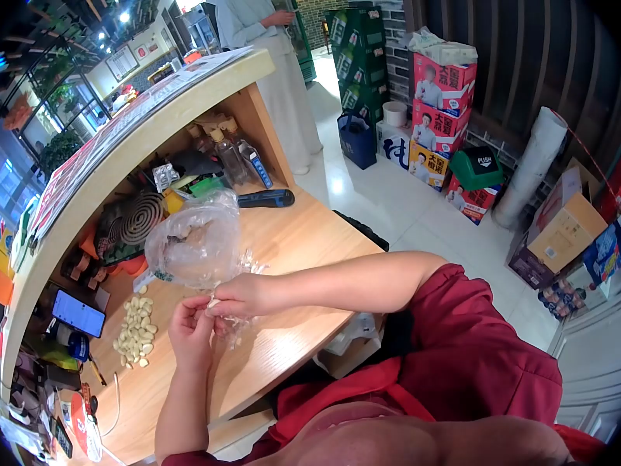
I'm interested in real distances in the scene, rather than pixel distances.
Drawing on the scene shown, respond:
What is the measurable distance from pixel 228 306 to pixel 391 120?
4.737 feet

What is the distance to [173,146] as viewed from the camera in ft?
1.673

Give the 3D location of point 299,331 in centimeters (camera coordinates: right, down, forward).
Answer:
(-1.6, 15.0, 34.2)

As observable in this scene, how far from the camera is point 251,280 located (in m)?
0.302

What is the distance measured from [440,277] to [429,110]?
1079mm

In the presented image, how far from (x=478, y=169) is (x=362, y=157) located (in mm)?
760

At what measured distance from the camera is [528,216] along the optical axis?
0.945 m

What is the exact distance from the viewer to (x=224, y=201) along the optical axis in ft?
1.460

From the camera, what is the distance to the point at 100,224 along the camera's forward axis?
43.1 cm

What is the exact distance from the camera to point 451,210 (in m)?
1.234

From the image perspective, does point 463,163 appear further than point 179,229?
Yes

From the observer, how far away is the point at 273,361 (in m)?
0.326

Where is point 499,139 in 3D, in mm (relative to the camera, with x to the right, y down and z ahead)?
(997, -498, 890)

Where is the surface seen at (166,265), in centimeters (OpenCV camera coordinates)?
(-28.9, 6.5, 41.3)

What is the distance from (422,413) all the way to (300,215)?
1.265 feet

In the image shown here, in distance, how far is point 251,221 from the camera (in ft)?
1.590

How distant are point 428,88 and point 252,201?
3.409 ft

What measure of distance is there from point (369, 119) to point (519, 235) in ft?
3.848

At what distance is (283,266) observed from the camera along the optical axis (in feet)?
1.346
